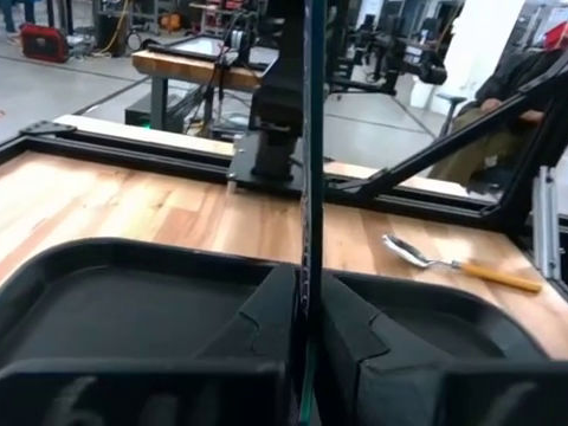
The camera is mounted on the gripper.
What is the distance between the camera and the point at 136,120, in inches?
Its depth is about 76.9 inches.
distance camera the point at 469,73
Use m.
I'd estimate 4.358 meters.
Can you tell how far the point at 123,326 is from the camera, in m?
Close to 0.299 meters.
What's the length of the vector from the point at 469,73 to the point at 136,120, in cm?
My estimate is 386.2 centimeters.
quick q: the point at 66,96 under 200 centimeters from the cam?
no
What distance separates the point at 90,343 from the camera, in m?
Approximately 0.278 meters.
